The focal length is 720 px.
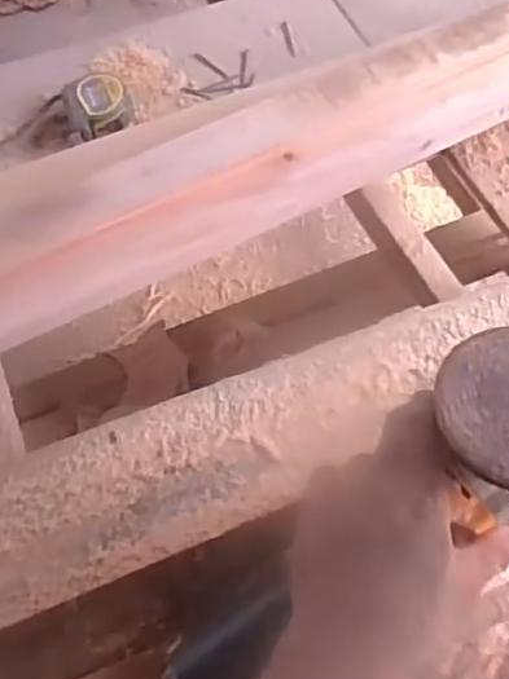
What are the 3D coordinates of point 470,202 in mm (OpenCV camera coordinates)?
(213, -140, 734)

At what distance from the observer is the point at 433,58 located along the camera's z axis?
0.645m

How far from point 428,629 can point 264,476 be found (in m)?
0.201

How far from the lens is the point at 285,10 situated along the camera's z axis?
2.756ft

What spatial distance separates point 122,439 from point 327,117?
1.043 feet

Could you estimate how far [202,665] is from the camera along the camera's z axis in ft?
1.354

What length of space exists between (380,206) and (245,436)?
29.6 cm

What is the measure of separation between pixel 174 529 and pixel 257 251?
3.750ft

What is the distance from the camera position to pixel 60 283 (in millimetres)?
540

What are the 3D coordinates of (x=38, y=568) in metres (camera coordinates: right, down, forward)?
(-0.154, 0.160, 0.510)

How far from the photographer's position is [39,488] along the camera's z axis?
0.534 meters

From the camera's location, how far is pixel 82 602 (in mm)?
460

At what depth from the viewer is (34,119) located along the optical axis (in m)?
0.739

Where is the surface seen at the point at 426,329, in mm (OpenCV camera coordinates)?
(139, -11, 610)

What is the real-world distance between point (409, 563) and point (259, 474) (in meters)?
0.191

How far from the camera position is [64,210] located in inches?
21.46

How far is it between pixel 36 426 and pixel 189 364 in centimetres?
22.1

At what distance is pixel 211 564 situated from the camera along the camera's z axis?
47.2 cm
